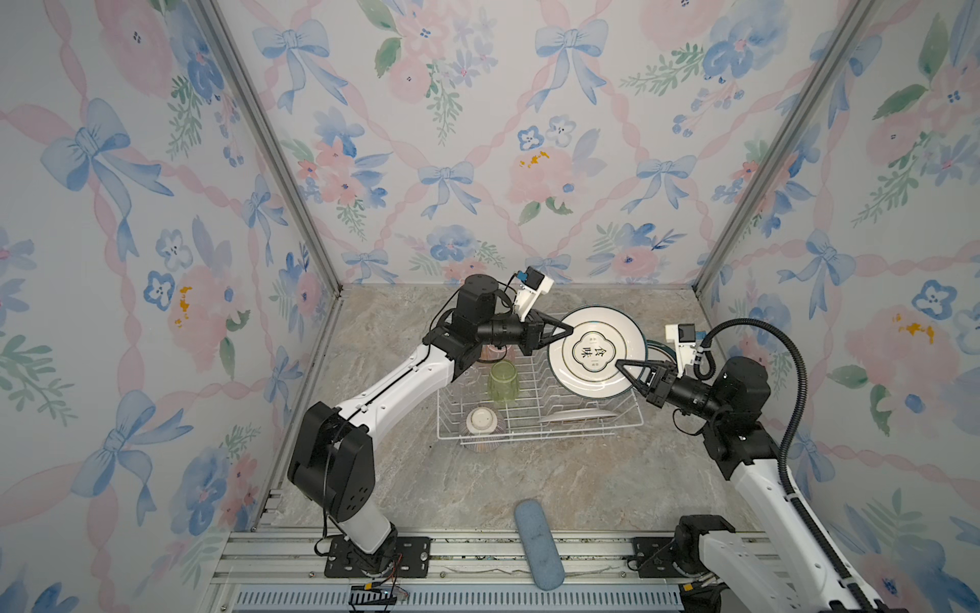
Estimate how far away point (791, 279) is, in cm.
88.8
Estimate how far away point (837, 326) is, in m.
0.772
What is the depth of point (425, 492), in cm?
83.8
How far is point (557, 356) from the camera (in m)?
0.725
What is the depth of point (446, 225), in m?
1.092
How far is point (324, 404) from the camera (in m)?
0.472
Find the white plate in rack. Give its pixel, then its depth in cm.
(573, 413), 84.0 cm
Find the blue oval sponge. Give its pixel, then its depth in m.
(534, 529), 0.763 m
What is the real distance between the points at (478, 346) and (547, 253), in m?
0.636
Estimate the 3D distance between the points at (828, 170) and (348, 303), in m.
1.250
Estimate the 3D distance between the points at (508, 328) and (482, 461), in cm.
37.7
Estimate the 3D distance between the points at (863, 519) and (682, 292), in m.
0.698
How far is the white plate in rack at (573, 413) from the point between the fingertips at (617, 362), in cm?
18.7
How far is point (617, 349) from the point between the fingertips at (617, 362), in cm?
2.7
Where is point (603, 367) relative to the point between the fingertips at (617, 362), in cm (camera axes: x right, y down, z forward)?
-2.4, 0.9, 0.9
